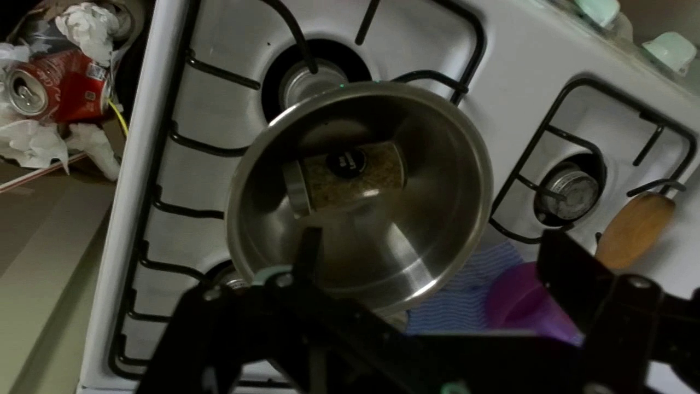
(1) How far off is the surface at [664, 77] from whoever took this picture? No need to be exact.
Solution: The depth is 0.44 m.
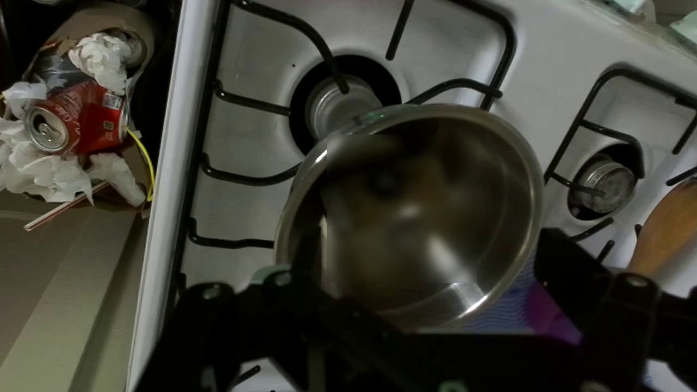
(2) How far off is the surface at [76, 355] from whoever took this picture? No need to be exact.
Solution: The depth is 0.58 m.
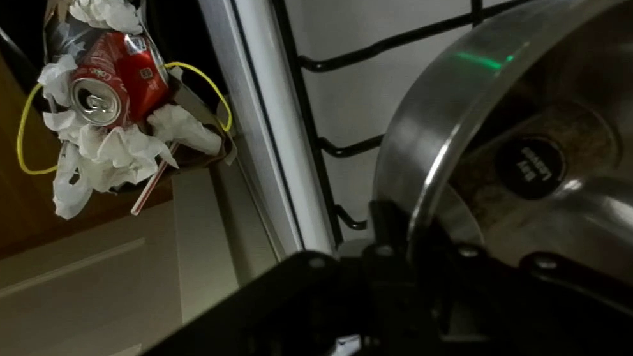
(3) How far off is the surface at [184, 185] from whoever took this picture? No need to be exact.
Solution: The depth is 1.04 m.
